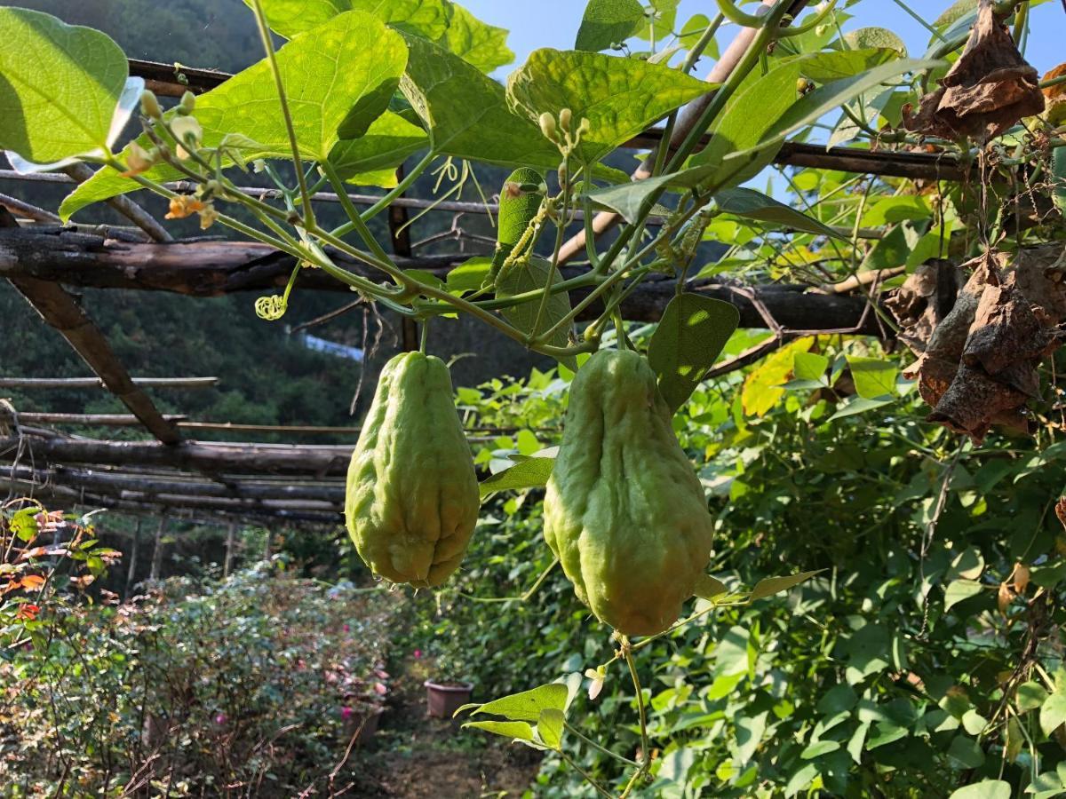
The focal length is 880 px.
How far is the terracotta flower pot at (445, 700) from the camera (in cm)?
464.5
